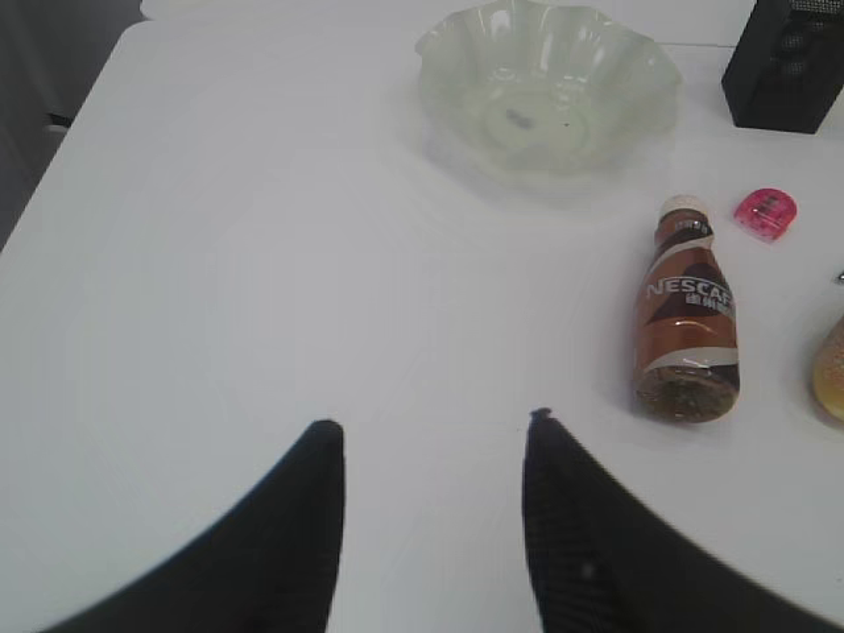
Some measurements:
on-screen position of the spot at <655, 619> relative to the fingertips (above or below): below
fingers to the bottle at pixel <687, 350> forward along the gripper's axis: 22.4cm
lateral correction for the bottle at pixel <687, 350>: right
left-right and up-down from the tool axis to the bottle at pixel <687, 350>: right 14.2cm, down 8.4cm
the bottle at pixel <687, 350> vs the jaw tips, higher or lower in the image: higher
